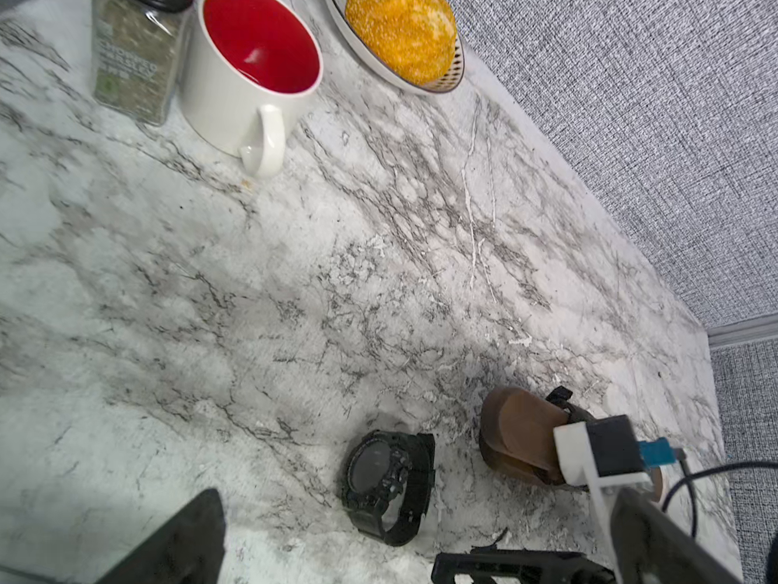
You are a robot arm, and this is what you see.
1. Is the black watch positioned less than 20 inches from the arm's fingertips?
Yep
